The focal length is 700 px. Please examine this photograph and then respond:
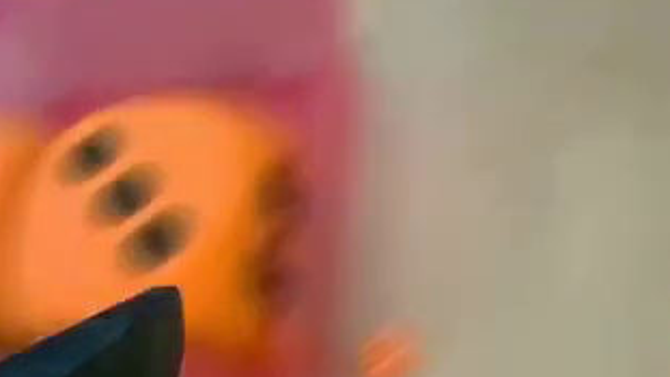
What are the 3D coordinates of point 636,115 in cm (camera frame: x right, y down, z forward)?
(12.8, -3.1, 29.1)

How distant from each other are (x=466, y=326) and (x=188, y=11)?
230 millimetres

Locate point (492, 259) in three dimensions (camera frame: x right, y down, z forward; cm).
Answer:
(6.3, 2.8, 27.7)

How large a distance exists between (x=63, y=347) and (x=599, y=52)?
28.4cm

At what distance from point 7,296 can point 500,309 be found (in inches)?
6.90

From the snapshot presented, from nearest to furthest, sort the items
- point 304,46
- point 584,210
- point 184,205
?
point 184,205 → point 584,210 → point 304,46

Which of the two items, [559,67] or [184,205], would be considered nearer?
[184,205]

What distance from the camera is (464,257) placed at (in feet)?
0.920

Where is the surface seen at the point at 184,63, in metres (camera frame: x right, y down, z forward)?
(-0.078, -0.065, 0.366)

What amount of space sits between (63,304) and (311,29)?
0.194 metres

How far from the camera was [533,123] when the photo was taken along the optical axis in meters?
0.301

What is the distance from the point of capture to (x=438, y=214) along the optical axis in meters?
0.292

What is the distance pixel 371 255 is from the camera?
290 mm

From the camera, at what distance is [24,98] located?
381 mm

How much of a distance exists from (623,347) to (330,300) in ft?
0.373

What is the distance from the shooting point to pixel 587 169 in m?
0.285

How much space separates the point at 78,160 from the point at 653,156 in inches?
8.77

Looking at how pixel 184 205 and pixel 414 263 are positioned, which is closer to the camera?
pixel 184 205

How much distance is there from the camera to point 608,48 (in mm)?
310

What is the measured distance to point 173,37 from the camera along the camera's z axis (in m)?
0.377

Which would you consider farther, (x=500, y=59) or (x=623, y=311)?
(x=500, y=59)

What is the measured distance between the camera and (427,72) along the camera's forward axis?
0.327m

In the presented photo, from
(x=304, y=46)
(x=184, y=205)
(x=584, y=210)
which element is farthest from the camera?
(x=304, y=46)
